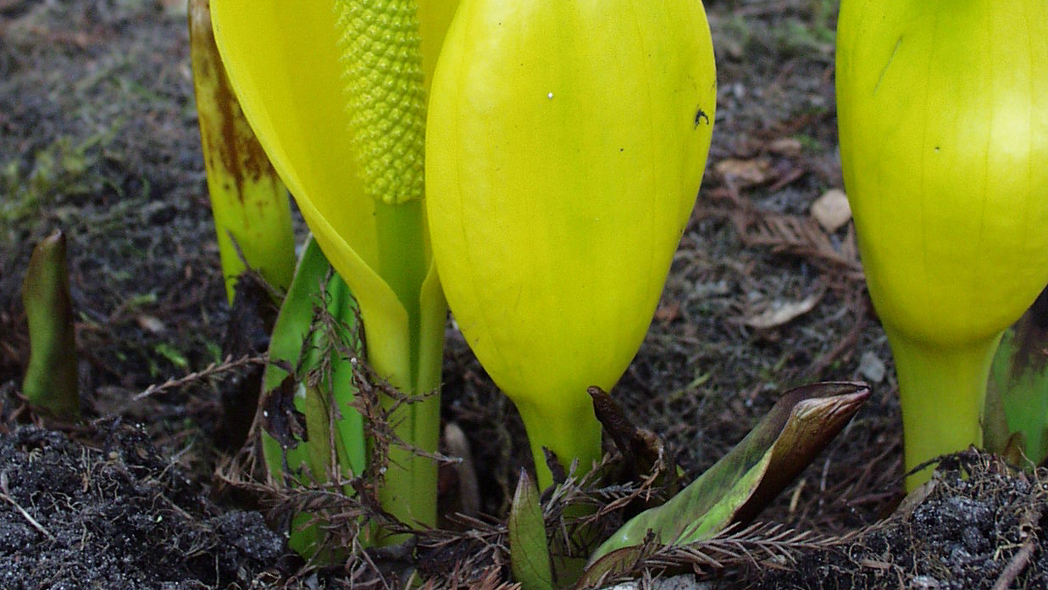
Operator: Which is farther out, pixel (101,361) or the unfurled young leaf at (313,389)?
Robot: Pixel (101,361).
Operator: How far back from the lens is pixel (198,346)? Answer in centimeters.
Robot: 66.4 cm.
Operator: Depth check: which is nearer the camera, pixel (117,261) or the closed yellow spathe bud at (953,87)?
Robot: The closed yellow spathe bud at (953,87).
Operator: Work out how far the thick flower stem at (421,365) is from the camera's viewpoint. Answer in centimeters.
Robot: 54.0 cm.
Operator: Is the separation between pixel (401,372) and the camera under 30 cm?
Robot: No.
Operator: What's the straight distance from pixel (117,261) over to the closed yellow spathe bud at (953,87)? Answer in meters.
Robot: 0.342 m.
